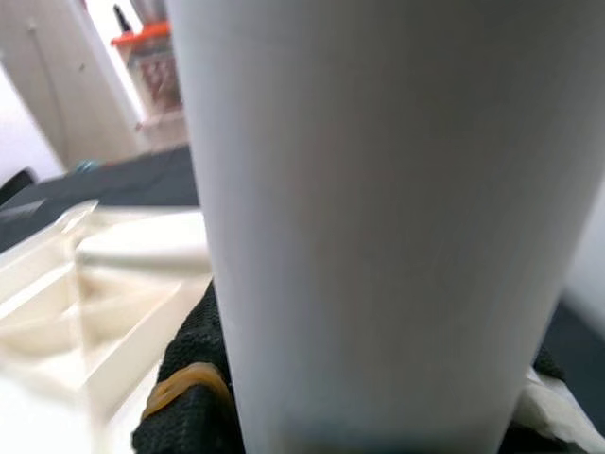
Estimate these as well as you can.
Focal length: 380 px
The spot at pixel (396,214) sits 0.044 m from the camera.
Judging by eye, the spot at pixel (599,172) is 0.047 m from the camera.
From the lens, the spot at pixel (504,112) is about 0.040 m away.
Seen from the camera, the spot at pixel (538,222) lies at a depth of 0.046 m.
In this image, the depth of the spot at pixel (395,61) is roughly 0.038 m.
The Euclidean distance from the spot at pixel (504,112) to the spot at pixel (395,61) measures 0.013 m.
